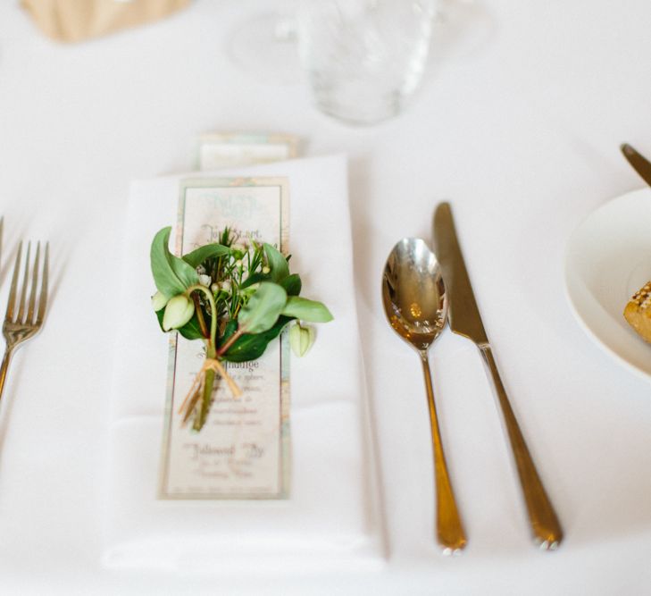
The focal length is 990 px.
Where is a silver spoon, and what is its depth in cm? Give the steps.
Location: (420, 331)
Edges: (406, 238), (454, 551)
Apparent size = sqrt((454 - 406)**2 + (551 - 238)**2) = 317 px
Physical size ~ 19.1 cm
Depth = focal length * physical size / apparent size = 990 * 19.1 / 317 = 59.6 cm
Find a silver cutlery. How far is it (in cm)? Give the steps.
Location: (477, 334)
Edges: (437, 208), (555, 549)
Apparent size = sqrt((555 - 437)**2 + (549 - 208)**2) = 361 px
Physical size ~ 21.6 cm
Depth = focal length * physical size / apparent size = 990 * 21.6 / 361 = 59.2 cm
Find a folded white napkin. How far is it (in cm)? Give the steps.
Location: (314, 417)
Edges: (236, 571), (268, 167)
Apparent size = sqrt((268 - 236)**2 + (571 - 167)**2) = 405 px
Physical size ~ 21.9 cm
Depth = focal length * physical size / apparent size = 990 * 21.9 / 405 = 53.5 cm
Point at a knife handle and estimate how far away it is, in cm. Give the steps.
Location: (526, 469)
Edges: (483, 344), (553, 548)
Apparent size = sqrt((553 - 483)**2 + (548 - 344)**2) = 216 px
Physical size ~ 11.5 cm
Depth = focal length * physical size / apparent size = 990 * 11.5 / 216 = 52.7 cm
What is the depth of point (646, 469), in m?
0.542
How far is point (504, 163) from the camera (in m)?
0.677
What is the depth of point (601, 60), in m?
0.735
